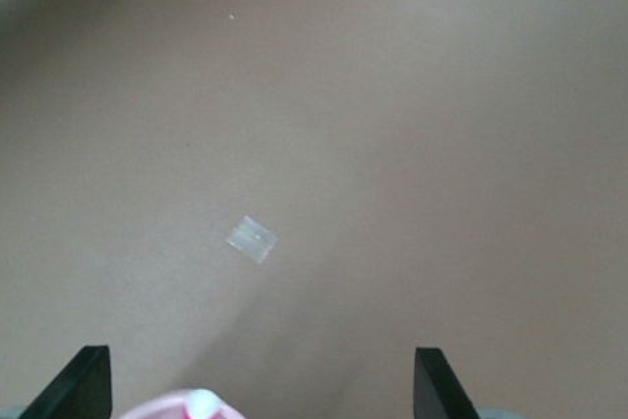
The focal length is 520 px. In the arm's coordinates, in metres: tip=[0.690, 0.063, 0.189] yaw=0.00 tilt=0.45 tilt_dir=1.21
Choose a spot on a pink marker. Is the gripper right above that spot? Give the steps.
Pink marker: pixel (203, 405)
Spot straight below the gripper: (235, 347)
Gap right in the picture ≈ -0.020 m
Gap up in the picture ≈ -0.023 m
Picture right, in the arm's axes = (cos(yaw), sin(yaw)) = (cos(0.00), sin(0.00)) = (1.000, 0.000)
Picture up, in the arm's axes = (-sin(yaw), cos(yaw)) = (0.000, 1.000)
Move = gap right × picture right + gap up × picture up = -0.020 × (1.000, 0.000) + (-0.023) × (0.000, 1.000) = (-0.020, -0.023) m
New position = tip + move = (0.690, 0.063) + (-0.020, -0.023) = (0.670, 0.040) m
Distance to move = √((-0.020)² + (-0.023)²) = 0.030 m
Lined up (within 0.02 m)? 0.030 ≥ 0.02, so no
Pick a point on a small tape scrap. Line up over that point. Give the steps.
Small tape scrap: pixel (249, 236)
Spot straight below the gripper: (235, 347)
Gap right in the picture ≈ 0.009 m
Gap up in the picture ≈ 0.076 m
Picture right, in the arm's axes = (cos(yaw), sin(yaw)) = (cos(0.00), sin(0.00)) = (1.000, 0.000)
Picture up, in the arm's axes = (-sin(yaw), cos(yaw)) = (0.000, 1.000)
Move = gap right × picture right + gap up × picture up = 0.009 × (1.000, 0.000) + 0.076 × (0.000, 1.000) = (0.009, 0.076) m
New position = tip + move = (0.690, 0.063) + (0.009, 0.076) = (0.699, 0.139) m
Distance to move = √(0.009² + 0.076²) = 0.077 m
Lined up before moving (within 0.02 m)? 0.077 ≥ 0.02, so no
